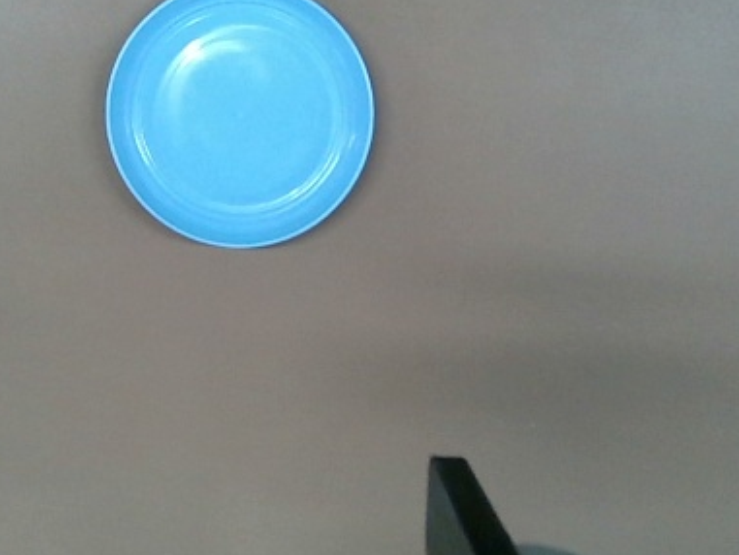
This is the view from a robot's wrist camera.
How far forward, along the gripper's axis, is the plate seen at <239, 92> from the tips of the jaws in millimeters?
=> approx. 419 mm
Am I supposed to move up or down in my camera frame to point at the plate seen at <239, 92>?
=> up
